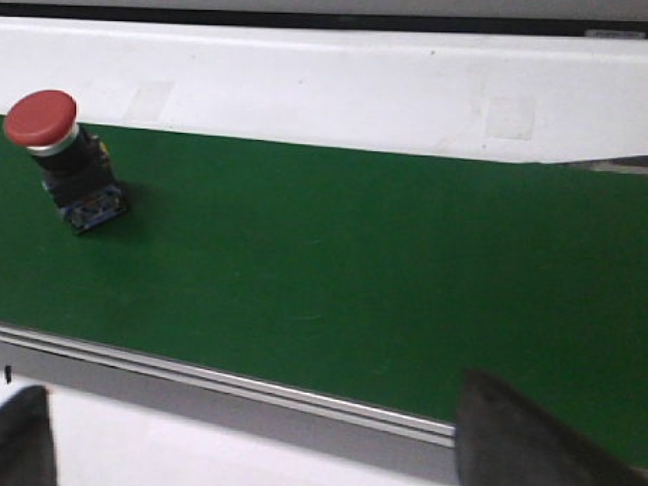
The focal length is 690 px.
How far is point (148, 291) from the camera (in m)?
0.356
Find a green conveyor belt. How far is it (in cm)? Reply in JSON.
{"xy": [339, 271], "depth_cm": 33.9}
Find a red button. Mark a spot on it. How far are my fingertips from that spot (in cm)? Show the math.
Where the fingertips would meet: pixel (266, 431), depth ≈ 11.7 cm
Red button: pixel (41, 119), depth ≈ 32.6 cm
Forward = object depth - fingertip depth = 32.6 - 11.7 = 20.9 cm
Right of the fingertips ≈ -10.0 cm
Down from the fingertips ≈ -8.9 cm
Total distance = √(forward² + right² + down²) = √(20.9² + (-10.0)² + (-8.9)²) = 24.8 cm
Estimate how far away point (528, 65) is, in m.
0.493
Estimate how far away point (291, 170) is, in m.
0.385
